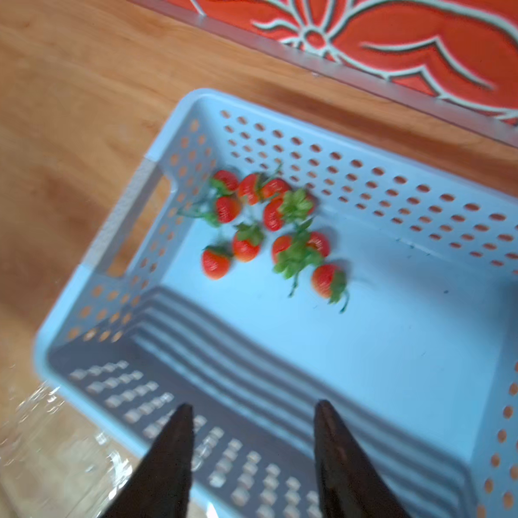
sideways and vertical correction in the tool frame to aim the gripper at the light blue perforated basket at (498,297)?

18.9 centimeters to the right, then 4.3 centimeters down

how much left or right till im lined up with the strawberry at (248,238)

0.9 centimeters to the left

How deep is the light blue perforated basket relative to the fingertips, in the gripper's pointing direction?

12.8 centimeters

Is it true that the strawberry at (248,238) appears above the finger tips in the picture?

yes

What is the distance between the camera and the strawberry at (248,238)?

26.2 centimeters

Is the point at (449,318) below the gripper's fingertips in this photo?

no

